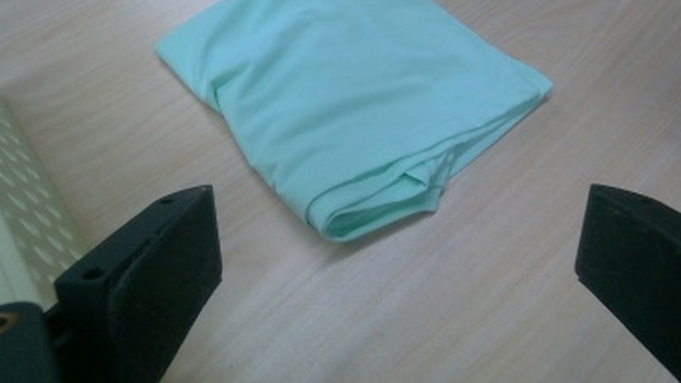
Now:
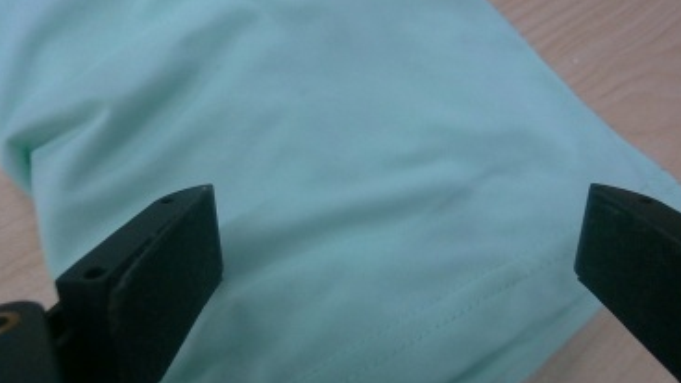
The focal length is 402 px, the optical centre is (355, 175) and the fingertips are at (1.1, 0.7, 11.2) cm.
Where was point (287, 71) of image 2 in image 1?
[330, 44]
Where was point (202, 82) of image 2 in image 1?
[290, 53]
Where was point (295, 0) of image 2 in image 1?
[329, 12]
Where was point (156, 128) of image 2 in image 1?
[272, 74]
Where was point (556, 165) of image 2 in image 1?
[473, 71]
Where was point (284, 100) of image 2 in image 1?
[330, 57]
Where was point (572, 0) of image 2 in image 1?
out of view
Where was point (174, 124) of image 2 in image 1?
[280, 71]
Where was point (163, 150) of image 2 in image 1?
[277, 82]
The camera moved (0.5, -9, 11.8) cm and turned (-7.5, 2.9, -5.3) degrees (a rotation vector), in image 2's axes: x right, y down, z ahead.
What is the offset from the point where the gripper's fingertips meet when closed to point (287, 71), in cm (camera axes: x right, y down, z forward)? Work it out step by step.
Match in image 1: (330, 44)
Lens distortion: small
Without the rotation = (330, 44) rotated by (7.5, -2.9, 5.3) degrees = (323, -21)
Disparity in y = -21 - 71 = -92 px
Pixels from centre = -21 - 175 = -196 px
Depth = (focal length · move down - pixels from centre · move ahead) / disparity = (402 · (-9) - (-196) · 11.8) / (-92) = (-3618 - (-2312.8)) / (-92) = -1305.2 / (-92) = 14.2 cm
Right of the camera = (x - centre x) · depth / focal length = (287 - 355) · 14.2 / 402 = -2.4 cm
Down from the camera = (y - centre y) · depth / focal length = (71 - 175) · 14.2 / 402 = -3.7 cm
From the fingertips = (right, down, depth) - fingertips = (-2.4, -3.7, 14.2) - (1.1, 0.7, 11.2) = (-3.5, -4.4, 3.0) cm
If I closed now, would that point be between the fingertips? no
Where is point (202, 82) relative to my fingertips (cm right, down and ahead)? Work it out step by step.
Match in image 1: (290, 53)
Lens distortion: small
Without the rotation = (290, 53) rotated by (7.5, -2.9, 5.3) degrees = (280, -16)
Disparity in y = -16 - 82 = -98 px
Pixels from centre = -16 - 175 = -191 px
Depth = (focal length · move down - pixels from centre · move ahead) / disparity = (402 · (-9) - (-191) · 11.8) / (-98) = (-3618 - (-2253.8)) / (-98) = -1364.2 / (-98) = 13.9 cm
Right of the camera = (x - centre x) · depth / focal length = (202 - 355) · 13.9 / 402 = -5.3 cm
Down from the camera = (y - centre y) · depth / focal length = (82 - 175) · 13.9 / 402 = -3.2 cm
From the fingertips = (right, down, depth) - fingertips = (-5.3, -3.2, 13.9) - (1.1, 0.7, 11.2) = (-6.4, -3.9, 2.7) cm
If I closed now, would that point be between the fingertips? no
